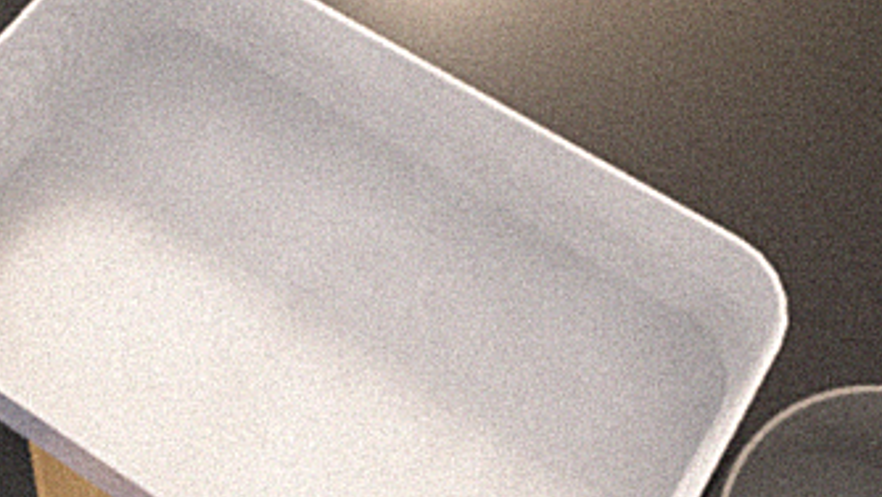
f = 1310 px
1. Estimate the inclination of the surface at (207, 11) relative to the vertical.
0°.
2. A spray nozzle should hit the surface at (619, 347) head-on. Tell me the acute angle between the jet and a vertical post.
0°.
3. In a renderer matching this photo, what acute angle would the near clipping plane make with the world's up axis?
65°.
